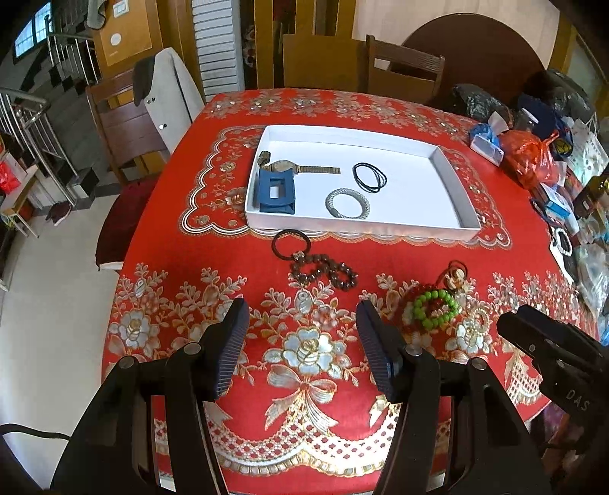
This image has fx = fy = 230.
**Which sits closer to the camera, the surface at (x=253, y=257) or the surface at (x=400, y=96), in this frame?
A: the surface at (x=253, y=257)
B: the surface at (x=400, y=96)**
A: the surface at (x=253, y=257)

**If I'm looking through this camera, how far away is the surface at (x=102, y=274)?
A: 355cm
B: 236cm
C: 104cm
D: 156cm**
C: 104cm

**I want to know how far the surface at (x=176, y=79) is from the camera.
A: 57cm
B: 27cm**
A: 57cm

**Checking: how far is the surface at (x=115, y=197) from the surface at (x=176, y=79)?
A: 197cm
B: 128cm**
B: 128cm

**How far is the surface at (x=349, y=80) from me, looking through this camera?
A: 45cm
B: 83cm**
B: 83cm

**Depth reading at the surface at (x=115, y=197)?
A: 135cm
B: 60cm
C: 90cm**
A: 135cm

